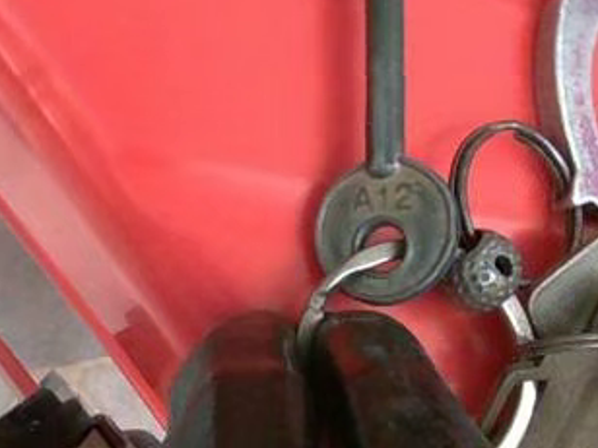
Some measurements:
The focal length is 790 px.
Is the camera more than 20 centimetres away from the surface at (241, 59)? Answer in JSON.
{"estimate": false}
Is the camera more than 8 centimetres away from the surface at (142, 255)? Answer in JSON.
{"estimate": true}
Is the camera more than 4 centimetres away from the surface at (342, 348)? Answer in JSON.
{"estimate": true}
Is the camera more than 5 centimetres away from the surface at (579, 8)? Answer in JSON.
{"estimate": true}
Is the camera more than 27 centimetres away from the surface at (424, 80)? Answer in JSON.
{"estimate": false}
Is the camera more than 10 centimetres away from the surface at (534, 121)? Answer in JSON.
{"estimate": true}
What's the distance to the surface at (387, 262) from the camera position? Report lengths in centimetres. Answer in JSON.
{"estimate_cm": 11.0}
